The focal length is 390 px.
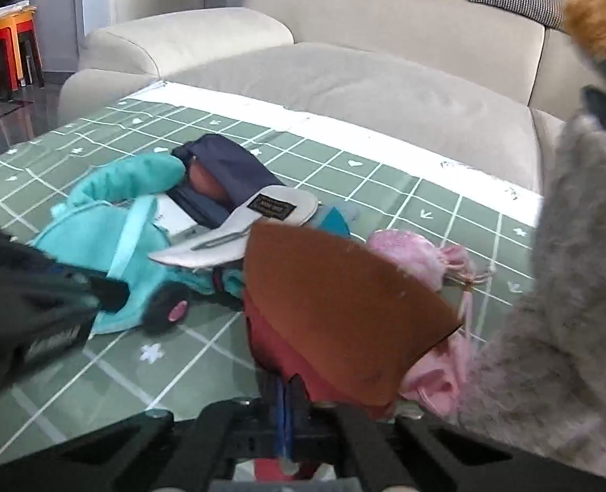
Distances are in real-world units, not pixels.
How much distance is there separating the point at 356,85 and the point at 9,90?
2488 millimetres

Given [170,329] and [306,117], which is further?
[306,117]

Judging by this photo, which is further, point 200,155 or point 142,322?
point 200,155

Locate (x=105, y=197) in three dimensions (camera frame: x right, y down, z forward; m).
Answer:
(-0.148, -0.040, 0.273)

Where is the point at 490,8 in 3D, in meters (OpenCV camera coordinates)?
(0.538, -0.698, 0.894)

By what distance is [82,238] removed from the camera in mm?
222

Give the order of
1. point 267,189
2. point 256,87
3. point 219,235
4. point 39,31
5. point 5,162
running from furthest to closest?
point 39,31 → point 256,87 → point 5,162 → point 267,189 → point 219,235

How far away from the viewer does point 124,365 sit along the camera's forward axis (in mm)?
194

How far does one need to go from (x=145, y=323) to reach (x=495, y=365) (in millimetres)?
191

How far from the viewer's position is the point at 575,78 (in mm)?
837

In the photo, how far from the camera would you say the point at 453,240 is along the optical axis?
32.5 centimetres

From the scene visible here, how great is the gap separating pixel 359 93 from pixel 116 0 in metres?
2.143

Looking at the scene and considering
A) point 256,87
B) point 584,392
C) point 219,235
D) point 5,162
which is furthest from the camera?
point 256,87

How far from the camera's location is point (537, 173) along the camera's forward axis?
53.9cm

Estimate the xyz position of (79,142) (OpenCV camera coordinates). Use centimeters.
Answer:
(-26.5, -13.2, 41.1)

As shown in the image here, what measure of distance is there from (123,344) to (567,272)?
0.220 metres

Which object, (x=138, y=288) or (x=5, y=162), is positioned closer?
(x=138, y=288)

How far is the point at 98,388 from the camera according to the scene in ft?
0.592

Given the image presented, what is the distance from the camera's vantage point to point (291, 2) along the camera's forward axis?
1116 millimetres

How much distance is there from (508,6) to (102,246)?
47.07 inches

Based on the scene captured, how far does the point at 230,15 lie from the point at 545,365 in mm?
1162

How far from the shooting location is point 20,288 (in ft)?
0.318

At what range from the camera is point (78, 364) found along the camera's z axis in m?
0.190
